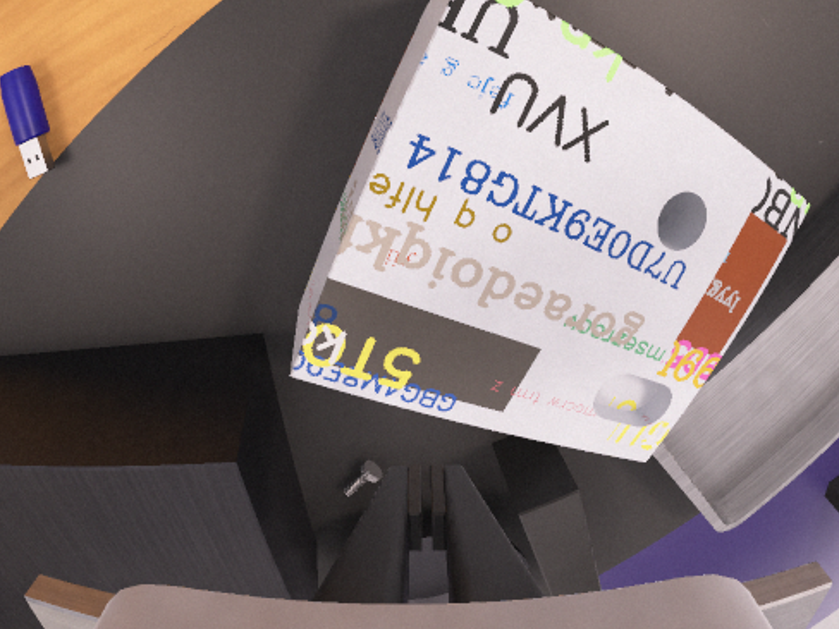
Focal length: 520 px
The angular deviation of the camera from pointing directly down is 29°.
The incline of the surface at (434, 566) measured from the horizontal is 0°.
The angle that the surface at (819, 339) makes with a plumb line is 90°.
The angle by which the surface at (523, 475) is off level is 90°.
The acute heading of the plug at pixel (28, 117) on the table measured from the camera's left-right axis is 79°.
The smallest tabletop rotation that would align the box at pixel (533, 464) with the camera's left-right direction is 70°.
